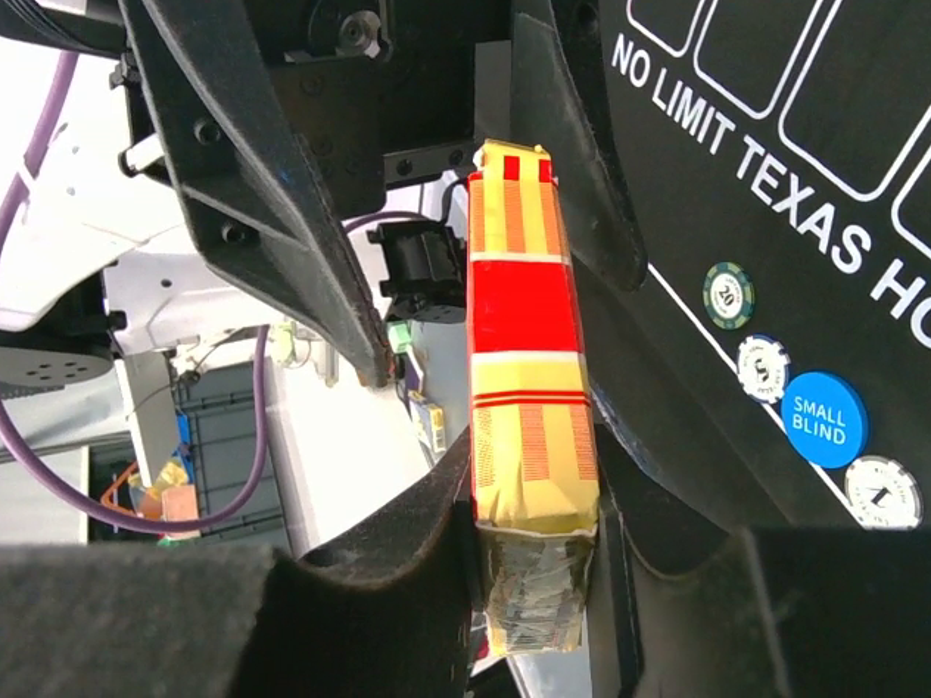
Teleop here, how wide is the blue button so I can set the jaws, in centimeters?
About 5.0 cm across.
